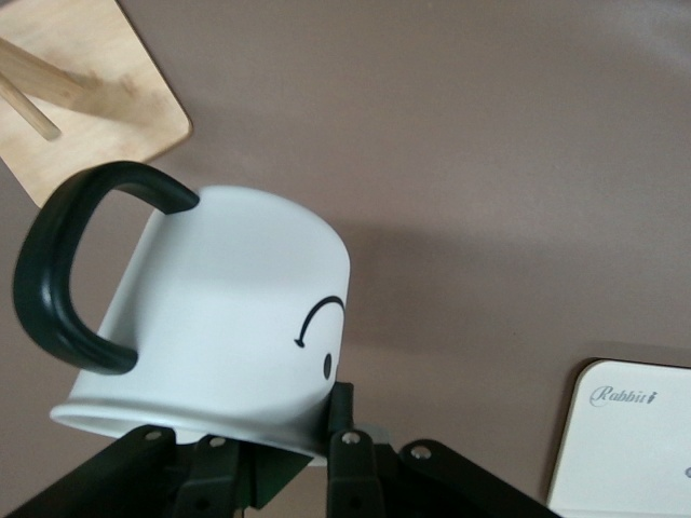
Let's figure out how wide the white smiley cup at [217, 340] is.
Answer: 9.5 cm
